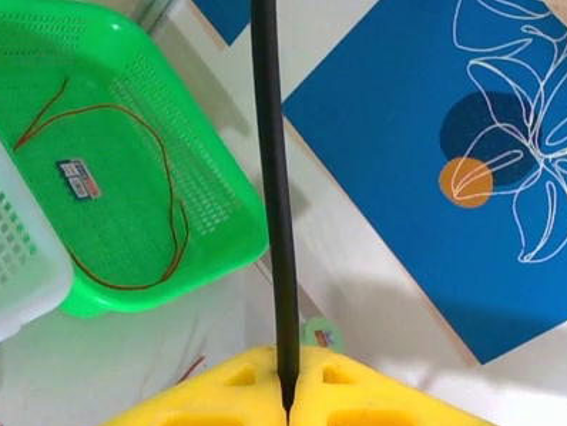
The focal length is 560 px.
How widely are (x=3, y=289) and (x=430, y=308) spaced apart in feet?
1.612

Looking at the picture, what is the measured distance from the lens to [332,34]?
68.1 centimetres

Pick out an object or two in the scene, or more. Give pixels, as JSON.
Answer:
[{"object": "thin black insulated cable", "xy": [271, 143]}]

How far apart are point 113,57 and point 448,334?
21.66 inches

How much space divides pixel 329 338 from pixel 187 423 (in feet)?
1.694

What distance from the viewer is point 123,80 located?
0.714 m

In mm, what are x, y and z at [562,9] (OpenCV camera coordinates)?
(283, -207, 552)

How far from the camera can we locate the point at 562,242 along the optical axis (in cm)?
61.6

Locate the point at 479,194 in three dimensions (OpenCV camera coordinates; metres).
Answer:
(0.226, -0.022, 0.646)

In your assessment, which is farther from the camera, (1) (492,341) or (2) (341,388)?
(1) (492,341)

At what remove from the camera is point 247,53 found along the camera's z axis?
74.9 cm

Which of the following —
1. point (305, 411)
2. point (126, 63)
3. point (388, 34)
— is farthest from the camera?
point (126, 63)

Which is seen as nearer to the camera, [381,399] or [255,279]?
[381,399]

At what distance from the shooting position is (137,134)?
2.312 ft

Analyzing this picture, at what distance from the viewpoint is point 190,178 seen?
0.682m

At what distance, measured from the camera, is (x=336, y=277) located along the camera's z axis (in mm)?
775

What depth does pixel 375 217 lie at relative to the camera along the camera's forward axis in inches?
28.40

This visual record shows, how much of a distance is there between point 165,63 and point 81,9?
0.115m
